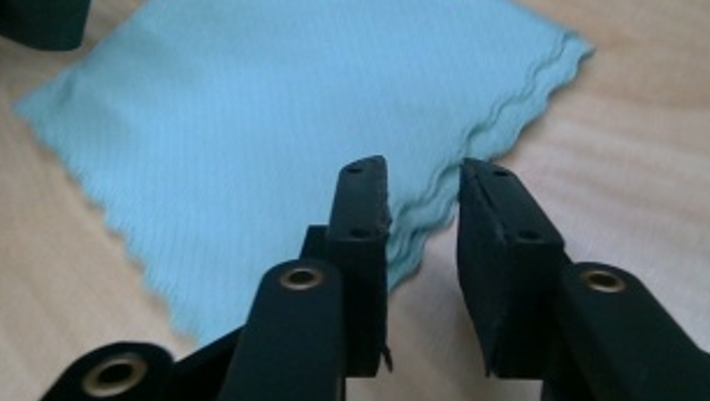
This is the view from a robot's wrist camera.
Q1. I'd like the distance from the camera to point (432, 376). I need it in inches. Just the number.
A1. 4.3

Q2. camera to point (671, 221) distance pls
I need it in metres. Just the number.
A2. 0.114

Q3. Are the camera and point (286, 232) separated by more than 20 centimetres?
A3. no

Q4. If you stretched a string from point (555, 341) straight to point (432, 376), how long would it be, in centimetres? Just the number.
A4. 4.3

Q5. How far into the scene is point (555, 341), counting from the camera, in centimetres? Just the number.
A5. 7.1

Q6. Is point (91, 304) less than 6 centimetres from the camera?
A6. no

